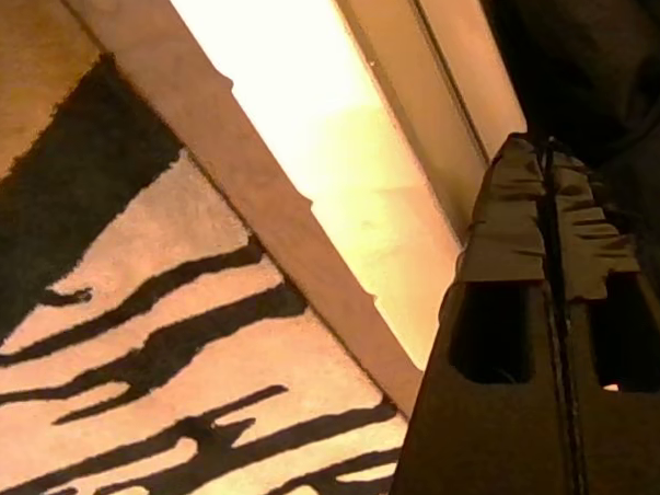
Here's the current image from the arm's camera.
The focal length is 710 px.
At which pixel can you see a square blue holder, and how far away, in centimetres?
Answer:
This photo doesn't show any square blue holder.
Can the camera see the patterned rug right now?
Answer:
yes
